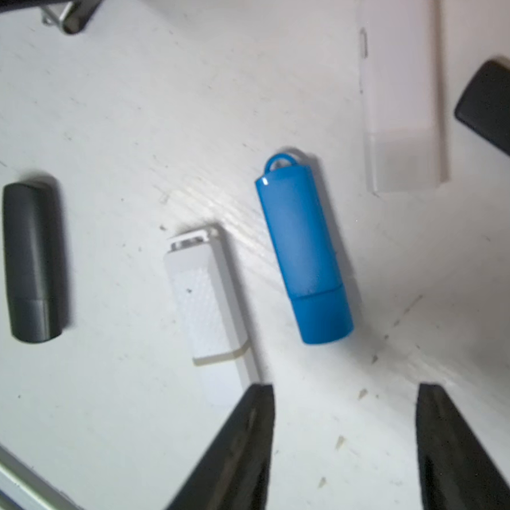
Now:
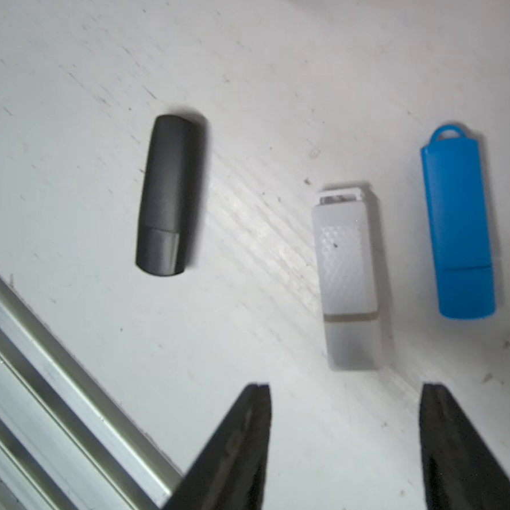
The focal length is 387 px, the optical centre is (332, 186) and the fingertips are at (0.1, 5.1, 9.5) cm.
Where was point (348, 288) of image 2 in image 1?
[209, 331]
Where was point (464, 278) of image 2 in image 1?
[316, 303]
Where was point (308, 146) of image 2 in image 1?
[156, 192]
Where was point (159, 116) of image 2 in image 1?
[7, 186]
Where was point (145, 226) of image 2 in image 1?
[14, 297]
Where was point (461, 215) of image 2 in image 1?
[303, 242]
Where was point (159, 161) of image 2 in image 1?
[15, 231]
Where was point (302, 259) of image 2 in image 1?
[171, 305]
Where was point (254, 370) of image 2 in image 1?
[148, 416]
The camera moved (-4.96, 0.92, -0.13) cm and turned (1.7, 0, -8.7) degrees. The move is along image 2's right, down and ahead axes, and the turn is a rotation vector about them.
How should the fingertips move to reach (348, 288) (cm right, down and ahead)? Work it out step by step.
Same point in image 1: (209, 331)
Lens distortion: small
With the camera's turn undone = (209, 331) rotated by (-1.7, 0, 8.7) degrees = (186, 324)
Disparity in x = 186 - 348 = -162 px
Pixels from centre = 186 - 332 = -146 px
Depth = (focal length · move right - pixels from centre · move ahead) / disparity = (387 · (-4.96) - (-146) · (-0.13)) / (-162) = (-1919.52 - 18.98) / (-162) = -1938.5 / (-162) = 12.0 cm
Right of the camera ≈ 0.5 cm
Down from the camera ≈ 2.9 cm
Offset = (right, down, depth) - fingertips = (0.5, 2.9, 12.0) - (0.1, 5.1, 9.5) = (0.4, -2.2, 2.5) cm
Between the fingers? no
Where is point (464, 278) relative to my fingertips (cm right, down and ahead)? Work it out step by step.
Same point in image 1: (316, 303)
Lens distortion: small
With the camera's turn undone = (316, 303) rotated by (-1.7, 0, 8.7) degrees = (297, 312)
Disparity in x = 297 - 464 = -167 px
Pixels from centre = 297 - 332 = -35 px
Depth = (focal length · move right - pixels from centre · move ahead) / disparity = (387 · (-4.96) - (-35) · (-0.13)) / (-167) = (-1919.52 - 4.55) / (-167) = -1924.07 / (-167) = 11.5 cm
Right of the camera ≈ 3.9 cm
Down from the camera ≈ 2.5 cm
Offset = (right, down, depth) - fingertips = (3.9, 2.5, 11.5) - (0.1, 5.1, 9.5) = (3.8, -2.6, 2.0) cm
Between the fingers? no
